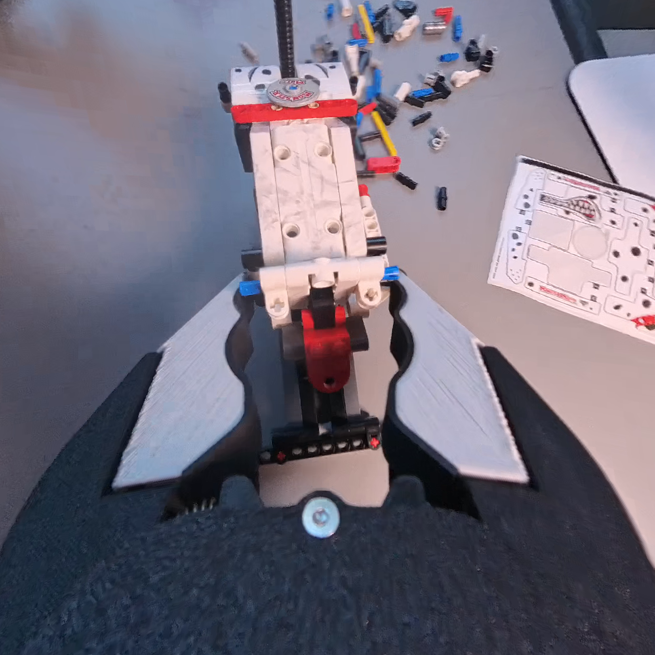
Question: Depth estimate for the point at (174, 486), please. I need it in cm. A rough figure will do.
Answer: The camera is 6 cm from the point at (174, 486).

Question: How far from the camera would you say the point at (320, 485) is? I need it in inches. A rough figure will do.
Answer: I'd say 7 in.

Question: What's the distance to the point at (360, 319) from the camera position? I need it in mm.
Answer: It's roughly 128 mm from the lens.

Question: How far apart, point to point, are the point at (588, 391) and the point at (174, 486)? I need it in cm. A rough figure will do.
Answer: Approximately 23 cm.

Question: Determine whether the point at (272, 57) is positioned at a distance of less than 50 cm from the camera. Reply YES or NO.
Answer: YES

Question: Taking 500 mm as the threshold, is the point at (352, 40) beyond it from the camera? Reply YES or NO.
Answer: NO

